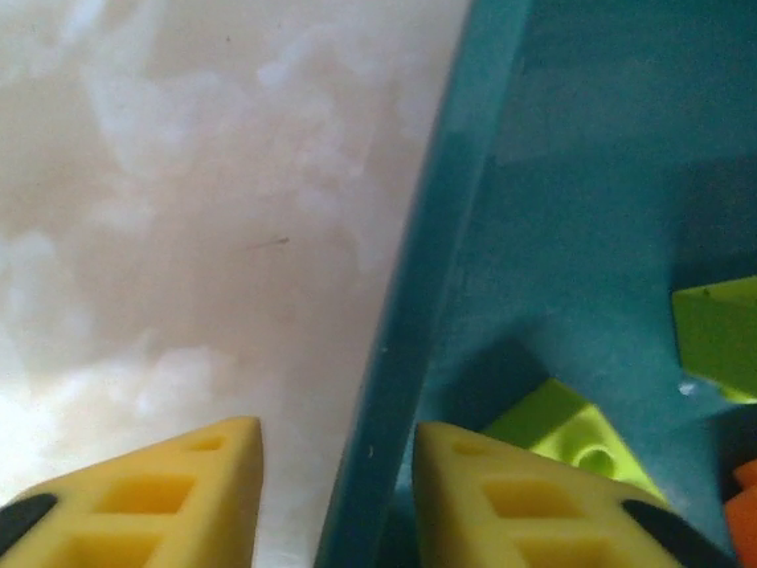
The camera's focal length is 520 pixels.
If the photo were mistakenly rotated 180 degrees and then flipped left-to-right, which side of centre would the small green brick @ x=721, y=317 be on, right or left? Format: JSON
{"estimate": "right"}
From the camera's view, to sweep the small green brick @ x=721, y=317 away from the gripper, do you sweep to the right? Format: JSON
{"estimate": "yes"}
